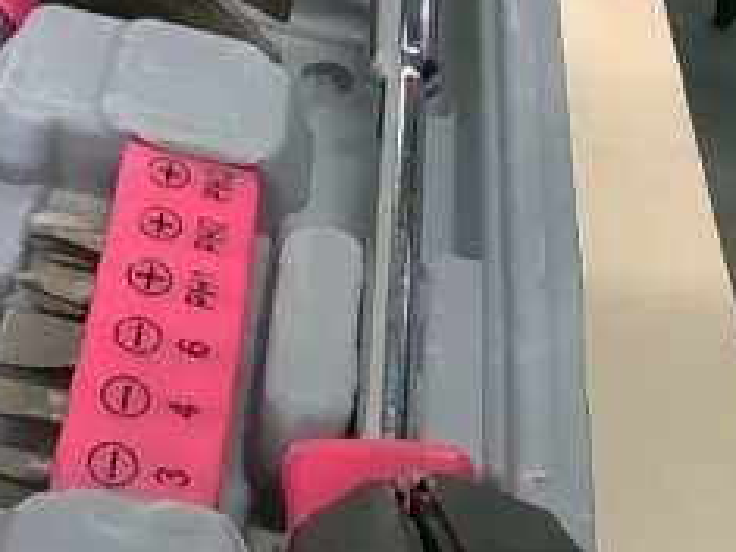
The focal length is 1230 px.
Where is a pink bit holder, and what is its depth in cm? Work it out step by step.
Position in the image: (180, 305)
Opposite edges: (88, 312), (250, 347)
Span in pixels = sqrt((250 - 88)**2 + (347 - 312)**2) = 166 px
Real span ~ 1.6 cm
Depth = focal length * real span / span in pixels = 1230 * 1.6 / 166 = 11.9 cm
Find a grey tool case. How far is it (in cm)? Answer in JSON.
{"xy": [555, 133], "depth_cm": 15.4}
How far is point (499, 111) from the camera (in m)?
0.16
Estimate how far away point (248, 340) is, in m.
0.13
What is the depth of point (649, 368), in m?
0.15
